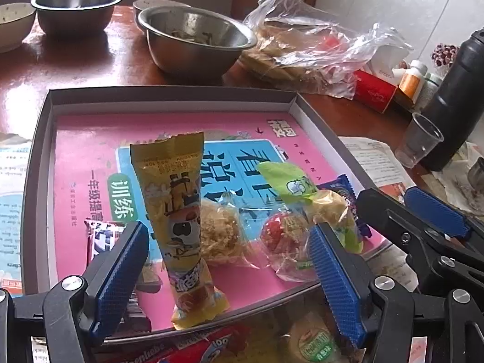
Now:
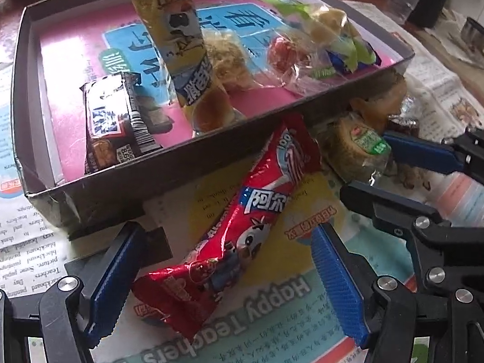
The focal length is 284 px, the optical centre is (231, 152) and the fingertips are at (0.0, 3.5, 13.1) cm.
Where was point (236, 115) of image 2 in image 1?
[216, 298]
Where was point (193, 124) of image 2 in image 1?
[177, 304]
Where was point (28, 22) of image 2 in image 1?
[48, 107]
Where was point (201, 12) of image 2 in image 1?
[216, 146]
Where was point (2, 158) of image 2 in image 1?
[5, 253]
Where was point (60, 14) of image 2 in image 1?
[81, 106]
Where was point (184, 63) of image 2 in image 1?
[179, 265]
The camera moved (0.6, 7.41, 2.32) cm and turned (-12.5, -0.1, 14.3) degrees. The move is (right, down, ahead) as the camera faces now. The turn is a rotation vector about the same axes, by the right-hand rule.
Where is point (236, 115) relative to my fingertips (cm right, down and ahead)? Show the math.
Same point in image 1: (216, 298)
Lens distortion: too large to triangulate
Depth ≈ 15.5 cm
Right of the camera = (x - centre x) · depth / focal length = (236 - 231) · 15.5 / 284 = 0.3 cm
Down from the camera = (y - centre y) · depth / focal length = (115 - 152) · 15.5 / 284 = -2.0 cm
Offset = (right, down, depth) - fingertips = (0.3, -2.0, 15.5) - (0.0, 3.5, 13.1) = (0.3, -5.5, 2.4) cm
Would the fingertips close on that exact spot? no
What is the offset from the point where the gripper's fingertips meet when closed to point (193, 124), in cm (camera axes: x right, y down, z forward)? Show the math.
Same point in image 1: (177, 304)
Lens distortion: too large to triangulate
Depth ≈ 14.1 cm
Right of the camera = (x - centre x) · depth / focal length = (193 - 231) · 14.1 / 284 = -1.9 cm
Down from the camera = (y - centre y) · depth / focal length = (124 - 152) · 14.1 / 284 = -1.4 cm
Offset = (right, down, depth) - fingertips = (-1.9, -1.4, 14.1) - (0.0, 3.5, 13.1) = (-1.9, -4.9, 1.0) cm
Would the fingertips close on that exact spot? no
